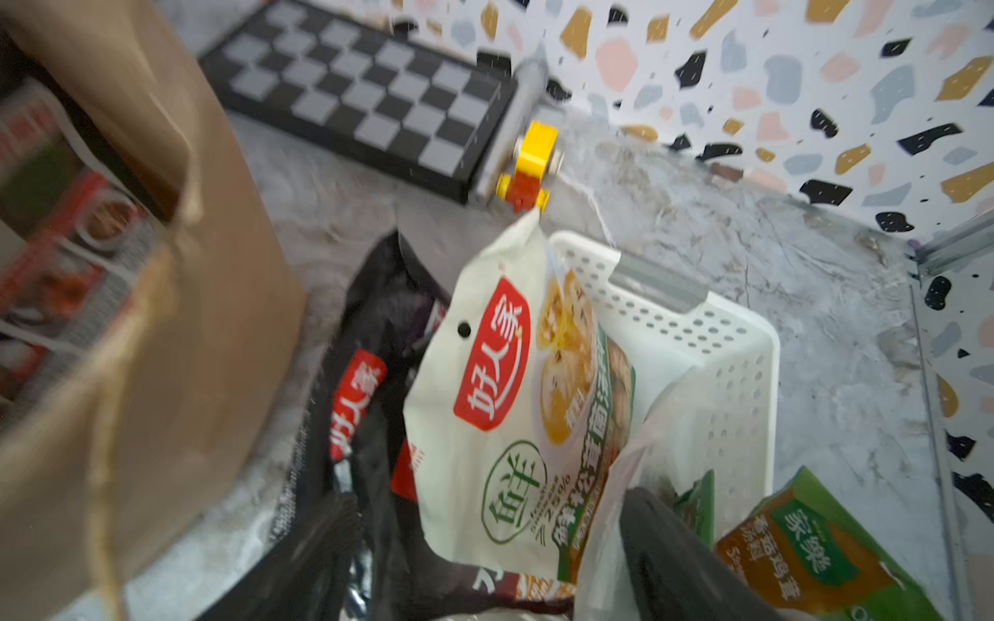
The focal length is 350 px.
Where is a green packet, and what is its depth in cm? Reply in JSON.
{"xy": [806, 559], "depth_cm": 19.1}
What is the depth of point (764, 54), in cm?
39.4
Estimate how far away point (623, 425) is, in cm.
29.0
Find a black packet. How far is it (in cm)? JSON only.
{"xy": [354, 409], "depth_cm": 16.0}
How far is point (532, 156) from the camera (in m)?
0.372
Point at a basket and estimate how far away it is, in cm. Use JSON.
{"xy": [726, 344], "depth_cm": 32.3}
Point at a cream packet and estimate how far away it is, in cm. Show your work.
Pixel: (500, 387)
Edges: (464, 562), (570, 269)
Apparent size = √((570 − 464)² + (562 − 269)²) = 312 px
True size ≈ 17.2 cm
Depth = focal length × true size ÷ apparent size = 350 × 17.2 ÷ 312 = 19.3 cm
